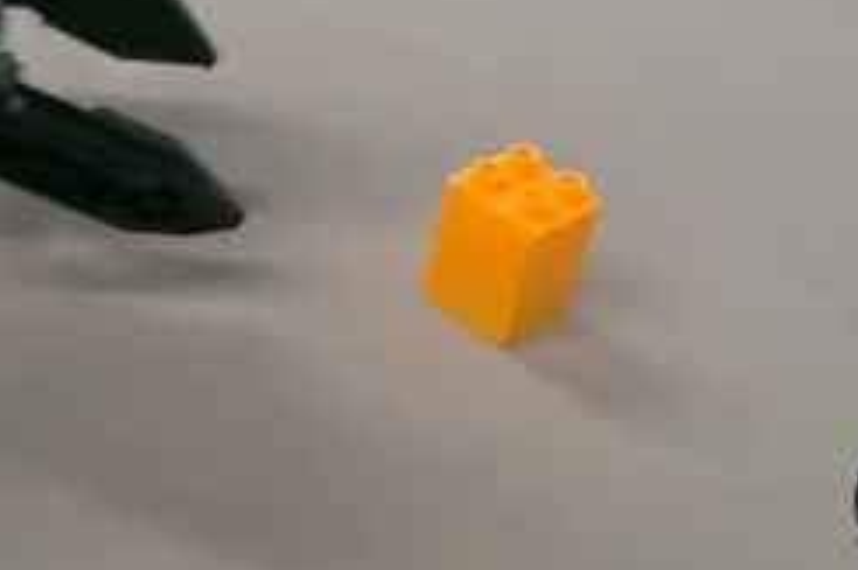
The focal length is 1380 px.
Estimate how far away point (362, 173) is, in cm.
41.6
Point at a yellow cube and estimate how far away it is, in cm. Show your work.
Position in the image: (509, 243)
Edge pixels: (480, 329), (538, 153)
Apparent size = √((538 − 480)² + (329 − 153)²) = 185 px
True size ≈ 4.8 cm
Distance = focal length × true size ÷ apparent size = 1380 × 4.8 ÷ 185 = 35.8 cm
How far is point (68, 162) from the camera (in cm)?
34.5
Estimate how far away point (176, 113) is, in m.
0.424
